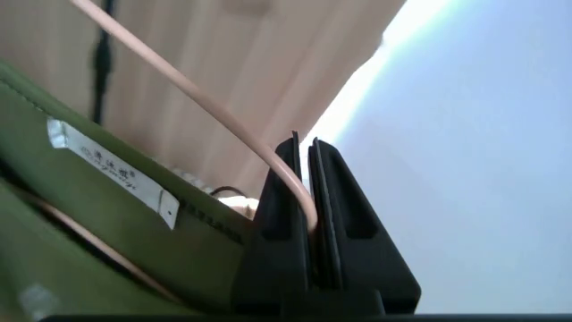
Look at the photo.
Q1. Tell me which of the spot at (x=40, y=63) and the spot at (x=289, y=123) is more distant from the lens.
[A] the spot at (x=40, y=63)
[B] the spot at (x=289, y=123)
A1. [B] the spot at (x=289, y=123)

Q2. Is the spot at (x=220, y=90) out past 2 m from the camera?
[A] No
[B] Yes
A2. [A] No

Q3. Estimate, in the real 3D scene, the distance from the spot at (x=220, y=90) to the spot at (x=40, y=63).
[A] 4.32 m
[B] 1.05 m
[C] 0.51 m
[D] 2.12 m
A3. [C] 0.51 m

